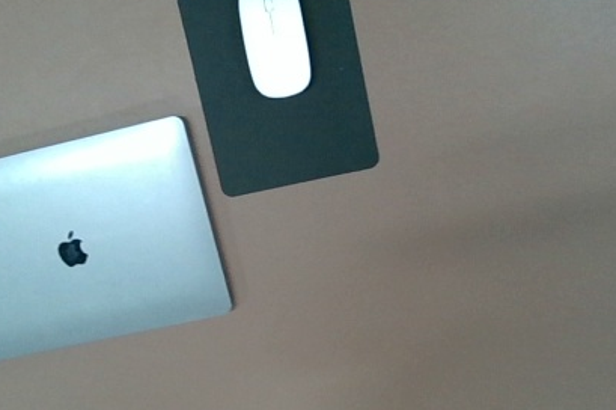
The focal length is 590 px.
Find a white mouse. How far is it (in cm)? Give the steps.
Position in the image: (271, 18)
Edges: (245, 42), (304, 32)
Size in pixels = √((304 - 245)² + (42 - 32)²) = 60 px
True size ≈ 5.7 cm
Distance = focal length × true size / size in pixels = 590 × 5.7 / 60 = 56.0 cm
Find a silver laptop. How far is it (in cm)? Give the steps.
Position in the image: (74, 241)
Edges: (46, 148), (93, 340)
Size in pixels = √((93 - 46)² + (340 - 148)²) = 198 px
True size ≈ 21.0 cm
Distance = focal length × true size / size in pixels = 590 × 21.0 / 198 = 62.6 cm
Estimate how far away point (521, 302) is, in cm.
61.5
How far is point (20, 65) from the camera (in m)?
0.585
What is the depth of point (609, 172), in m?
0.586
